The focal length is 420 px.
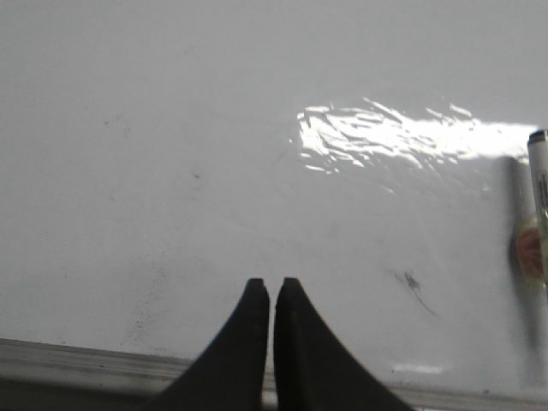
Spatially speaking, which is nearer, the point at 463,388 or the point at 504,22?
the point at 463,388

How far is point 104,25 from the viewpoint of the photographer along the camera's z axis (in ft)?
0.913

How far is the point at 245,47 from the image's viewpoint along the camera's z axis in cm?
27.8

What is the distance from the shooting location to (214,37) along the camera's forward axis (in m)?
0.279

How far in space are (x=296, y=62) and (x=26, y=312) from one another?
213 mm

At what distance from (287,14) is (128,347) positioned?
228 mm

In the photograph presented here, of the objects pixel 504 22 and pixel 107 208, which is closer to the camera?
pixel 107 208

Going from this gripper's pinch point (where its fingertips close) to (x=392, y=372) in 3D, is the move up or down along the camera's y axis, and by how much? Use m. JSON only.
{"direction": "down", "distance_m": 0.063}

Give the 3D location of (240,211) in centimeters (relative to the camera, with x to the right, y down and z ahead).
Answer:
(-2.0, 1.4, 24.4)

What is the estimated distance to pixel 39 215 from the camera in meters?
0.239

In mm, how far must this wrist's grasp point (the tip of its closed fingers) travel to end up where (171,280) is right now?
129

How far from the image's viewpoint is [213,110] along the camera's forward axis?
26.2 centimetres

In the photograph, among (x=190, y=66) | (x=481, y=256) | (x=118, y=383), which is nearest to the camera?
(x=118, y=383)

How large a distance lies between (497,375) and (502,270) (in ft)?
0.181

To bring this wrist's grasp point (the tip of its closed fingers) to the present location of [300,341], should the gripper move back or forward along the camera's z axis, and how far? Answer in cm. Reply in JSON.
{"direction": "back", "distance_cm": 3.5}

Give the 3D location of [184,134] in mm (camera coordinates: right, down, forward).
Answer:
(-55, -33, 257)

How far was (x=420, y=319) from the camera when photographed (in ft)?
0.751

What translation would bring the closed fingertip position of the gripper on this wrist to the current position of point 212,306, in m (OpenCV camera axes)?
(-0.033, 0.031, 0.112)

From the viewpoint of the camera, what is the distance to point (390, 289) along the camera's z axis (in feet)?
0.765

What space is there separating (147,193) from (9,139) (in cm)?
8.9

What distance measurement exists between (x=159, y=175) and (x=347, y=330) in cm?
13.7

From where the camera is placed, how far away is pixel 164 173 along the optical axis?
0.816 ft

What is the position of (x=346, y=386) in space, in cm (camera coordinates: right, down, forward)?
(1.1, 3.1, 6.7)

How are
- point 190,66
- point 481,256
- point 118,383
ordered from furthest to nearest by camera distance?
point 190,66, point 481,256, point 118,383

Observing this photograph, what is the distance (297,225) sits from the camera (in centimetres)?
24.3

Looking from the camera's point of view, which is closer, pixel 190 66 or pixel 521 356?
pixel 521 356

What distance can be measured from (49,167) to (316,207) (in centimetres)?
15.7
